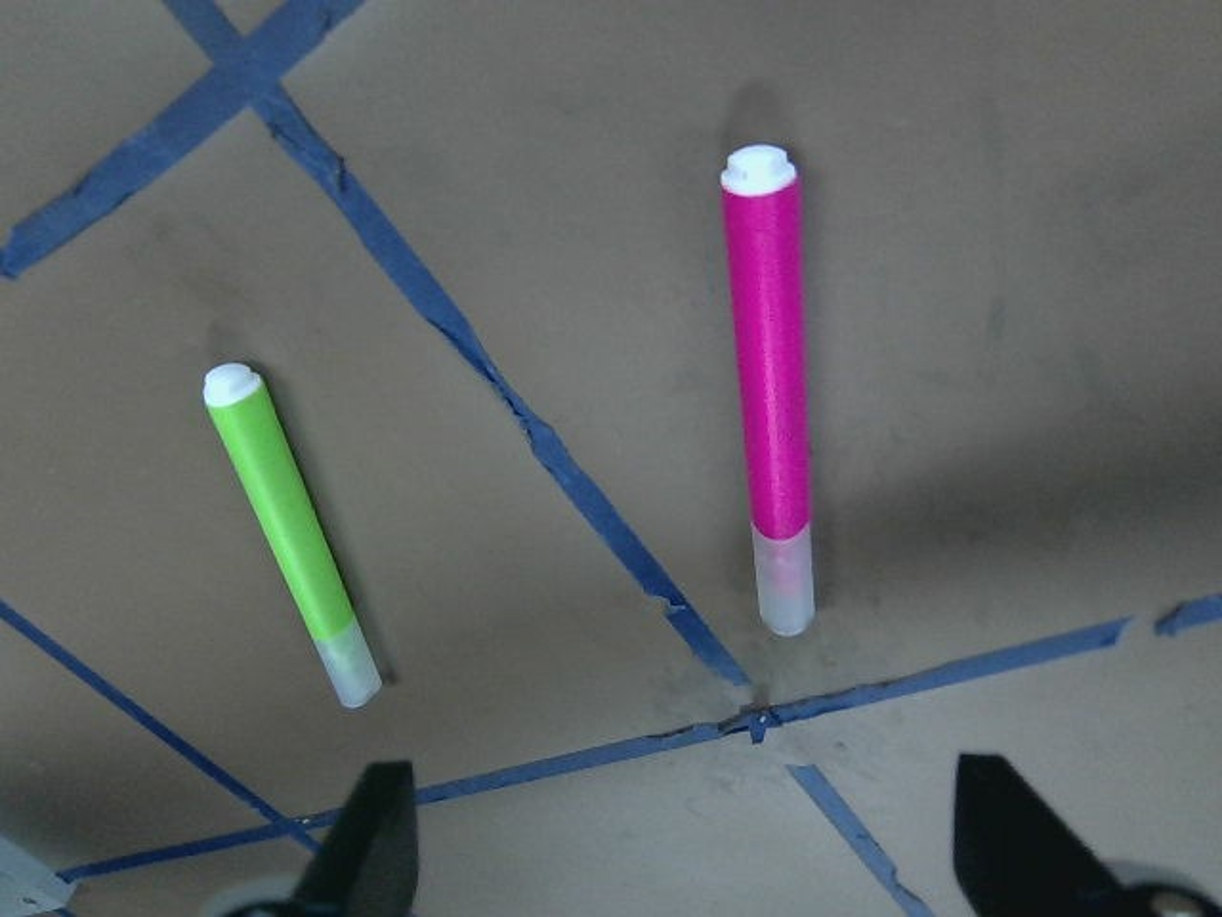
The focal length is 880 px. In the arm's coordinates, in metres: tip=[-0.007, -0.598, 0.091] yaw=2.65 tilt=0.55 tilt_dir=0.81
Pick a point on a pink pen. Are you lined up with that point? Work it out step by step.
Pink pen: pixel (760, 195)
Where the gripper would land: (715, 478)
Offset right in the image ≈ 0.005 m
Offset up in the image ≈ 0.081 m
Image right, in the arm's axes = (cos(yaw), sin(yaw)) = (cos(2.65), sin(2.65)) = (-0.882, 0.472)
Image up, in the arm's axes = (-sin(yaw), cos(yaw)) = (-0.472, -0.882)
Move = offset right × image right + offset up × image up = 0.005 × (-0.882, 0.472) + 0.081 × (-0.472, -0.882) = (-0.043, -0.069) m
Goal = tip + move = (-0.007, -0.598) + (-0.043, -0.069) = (-0.050, -0.667) m
Distance to move = √((-0.043)² + (-0.069)²) = 0.081 m
Lined up (within 0.02 m)? 0.081 ≥ 0.02, so no
